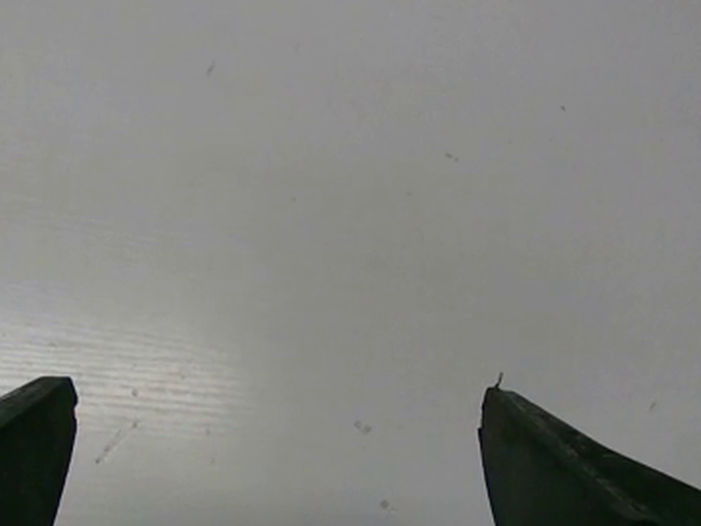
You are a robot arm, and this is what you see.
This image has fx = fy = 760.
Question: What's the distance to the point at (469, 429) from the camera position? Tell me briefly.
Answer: The point at (469, 429) lies at roughly 15.6 inches from the camera.

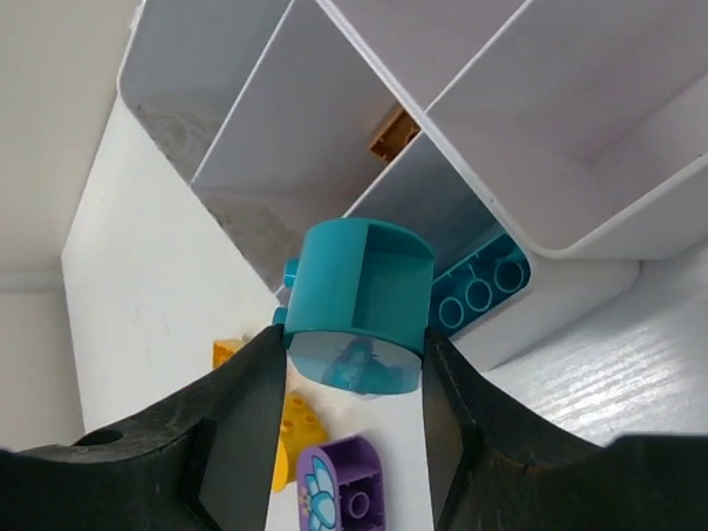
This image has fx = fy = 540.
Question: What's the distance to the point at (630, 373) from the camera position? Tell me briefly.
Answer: The point at (630, 373) lies at roughly 7.4 inches from the camera.

